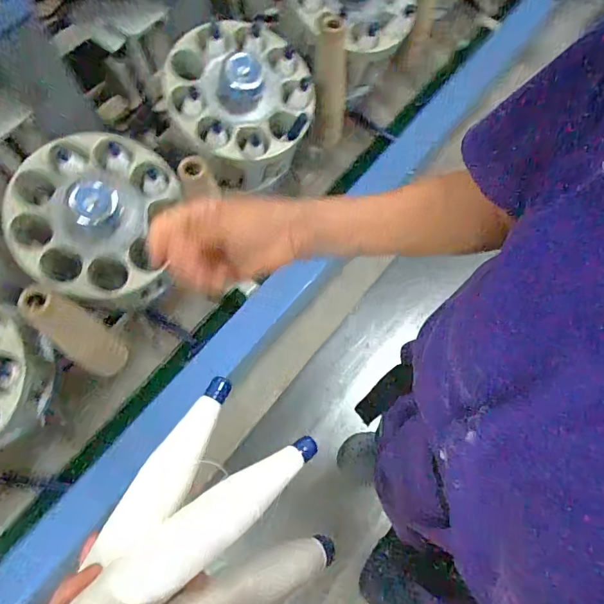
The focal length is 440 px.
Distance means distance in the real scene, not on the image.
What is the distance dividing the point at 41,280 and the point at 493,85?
178.1 centimetres

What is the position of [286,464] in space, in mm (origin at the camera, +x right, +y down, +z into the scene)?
(-11, 123, 334)

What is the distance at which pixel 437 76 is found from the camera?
4.935ft

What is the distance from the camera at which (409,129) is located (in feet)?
5.605

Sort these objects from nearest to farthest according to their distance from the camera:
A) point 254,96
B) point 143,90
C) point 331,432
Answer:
1. point 254,96
2. point 143,90
3. point 331,432

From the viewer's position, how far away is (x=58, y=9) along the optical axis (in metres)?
0.688

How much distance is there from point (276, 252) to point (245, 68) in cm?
42.0

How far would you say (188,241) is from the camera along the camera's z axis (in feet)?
1.192

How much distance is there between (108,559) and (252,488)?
98mm

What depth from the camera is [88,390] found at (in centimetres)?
110.9

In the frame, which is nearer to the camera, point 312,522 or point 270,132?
point 270,132

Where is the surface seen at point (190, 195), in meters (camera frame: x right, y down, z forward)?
(-0.177, -0.170, 0.699)

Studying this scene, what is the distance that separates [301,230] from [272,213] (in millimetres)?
31

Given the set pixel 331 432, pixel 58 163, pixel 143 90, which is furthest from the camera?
pixel 331 432

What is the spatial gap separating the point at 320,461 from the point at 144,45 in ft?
4.088

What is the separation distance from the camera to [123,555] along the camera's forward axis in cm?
27.3

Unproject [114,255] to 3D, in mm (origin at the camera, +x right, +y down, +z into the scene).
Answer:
(-280, -70, 657)

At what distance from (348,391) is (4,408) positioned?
1054 millimetres

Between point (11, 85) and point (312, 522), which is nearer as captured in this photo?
point (11, 85)

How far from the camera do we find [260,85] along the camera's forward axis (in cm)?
68.2

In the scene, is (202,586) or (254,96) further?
(254,96)

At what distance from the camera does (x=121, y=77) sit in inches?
32.03

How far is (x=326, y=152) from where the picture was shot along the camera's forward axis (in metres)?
1.391
